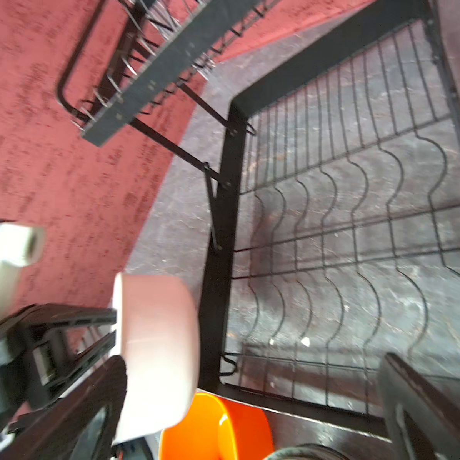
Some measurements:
What movement along the gripper's own three axes takes its tips to the orange bowl at (233, 432)?
=> 1.3 cm to the left, 19.9 cm down, 7.9 cm forward
